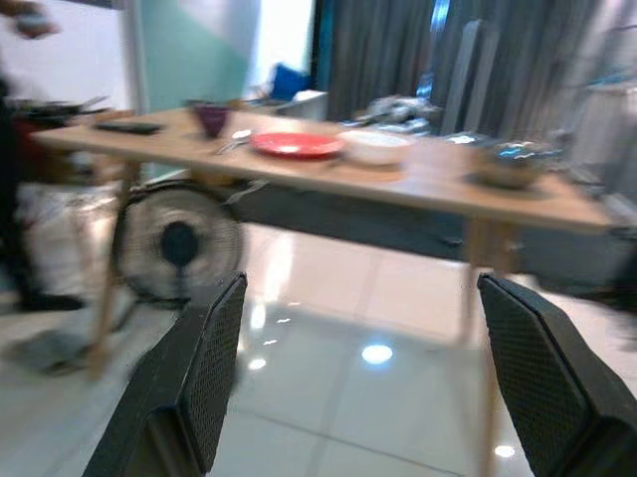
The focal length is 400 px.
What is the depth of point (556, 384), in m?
0.073
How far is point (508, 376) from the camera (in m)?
0.092
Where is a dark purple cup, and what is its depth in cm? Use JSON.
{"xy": [211, 117], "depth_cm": 91.1}
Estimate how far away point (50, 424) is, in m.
0.955
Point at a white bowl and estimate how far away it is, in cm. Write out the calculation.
Position in the image: (378, 147)
Edge pixels: (345, 147), (407, 150)
Size in the image = sqrt((407 - 345)^2 + (150 - 147)^2) = 62 px
Actual size: about 14.1 cm
Depth = focal length * actual size / size in the image = 400 * 14.1 / 62 = 91.0 cm
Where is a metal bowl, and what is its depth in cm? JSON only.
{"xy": [511, 164], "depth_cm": 79.2}
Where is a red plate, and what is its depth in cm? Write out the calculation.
Position in the image: (296, 145)
Edge pixels: (249, 144), (342, 147)
Size in the image = sqrt((342 - 249)^2 + (147 - 144)^2) = 93 px
Actual size: about 21.2 cm
Depth = focal length * actual size / size in the image = 400 * 21.2 / 93 = 91.2 cm
